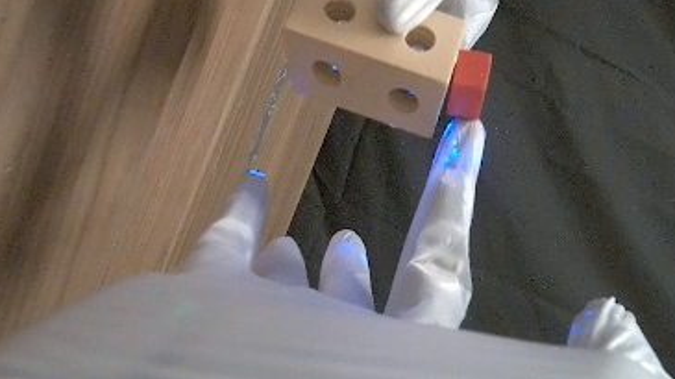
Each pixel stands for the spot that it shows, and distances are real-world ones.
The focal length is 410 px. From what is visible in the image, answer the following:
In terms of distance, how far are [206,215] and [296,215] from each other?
0.306 meters

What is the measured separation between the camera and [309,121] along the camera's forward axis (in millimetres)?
580

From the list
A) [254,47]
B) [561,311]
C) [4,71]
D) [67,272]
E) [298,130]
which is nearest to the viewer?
[4,71]

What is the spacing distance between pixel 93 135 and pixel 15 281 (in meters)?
0.079

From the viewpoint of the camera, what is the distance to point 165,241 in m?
0.349

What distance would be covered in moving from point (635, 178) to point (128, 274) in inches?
28.65

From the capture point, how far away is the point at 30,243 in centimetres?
22.9

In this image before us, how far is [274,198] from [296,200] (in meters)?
0.109

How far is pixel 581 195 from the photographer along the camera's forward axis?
65.2 cm

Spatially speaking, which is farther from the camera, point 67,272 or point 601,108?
point 601,108

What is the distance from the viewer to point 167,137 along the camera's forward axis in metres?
0.303

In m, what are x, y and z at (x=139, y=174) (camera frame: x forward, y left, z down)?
(0.290, 0.127, -0.007)

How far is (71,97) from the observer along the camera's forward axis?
0.222 metres

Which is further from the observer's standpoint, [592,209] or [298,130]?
[592,209]

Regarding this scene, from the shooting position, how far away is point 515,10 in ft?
2.249

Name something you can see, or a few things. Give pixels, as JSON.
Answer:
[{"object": "screw", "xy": [470, 80]}]

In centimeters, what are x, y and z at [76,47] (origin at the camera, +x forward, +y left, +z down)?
(21.5, 11.8, -5.9)

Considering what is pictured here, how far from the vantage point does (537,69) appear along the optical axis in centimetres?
67.5
